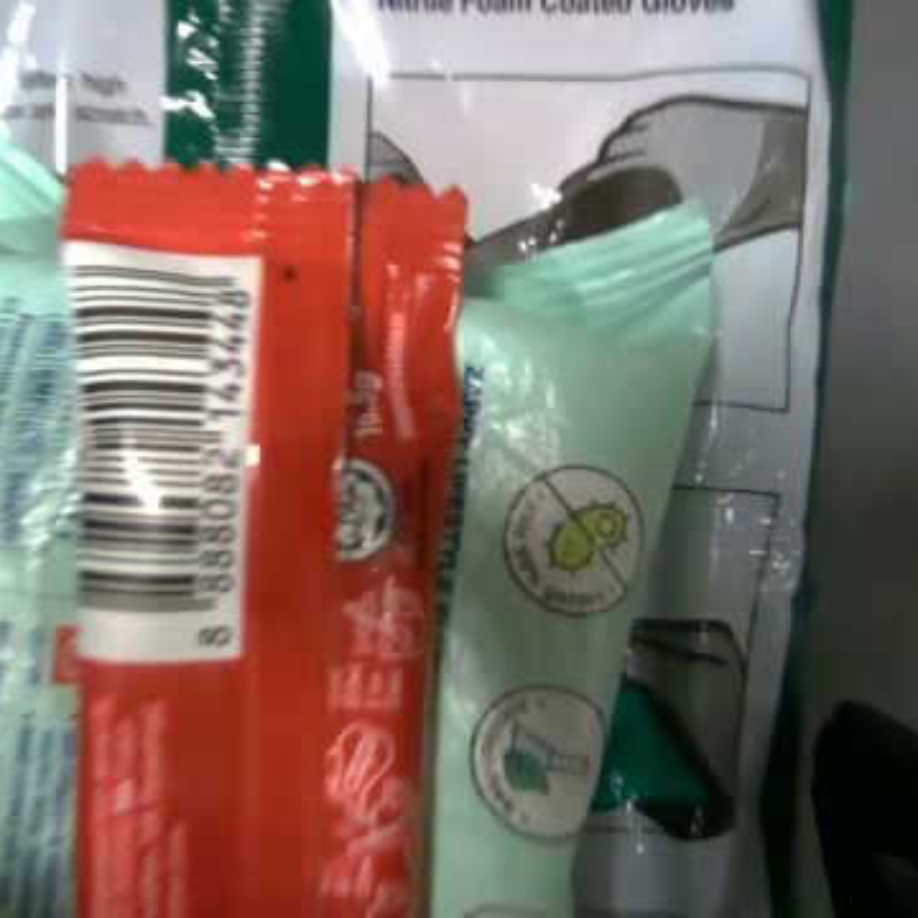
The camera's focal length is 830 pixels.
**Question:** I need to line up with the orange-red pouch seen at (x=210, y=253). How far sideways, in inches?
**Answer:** Left by 0.5 in.

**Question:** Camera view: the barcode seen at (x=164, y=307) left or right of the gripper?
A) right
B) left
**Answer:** B)

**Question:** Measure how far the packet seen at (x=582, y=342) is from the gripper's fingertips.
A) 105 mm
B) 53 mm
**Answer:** B)

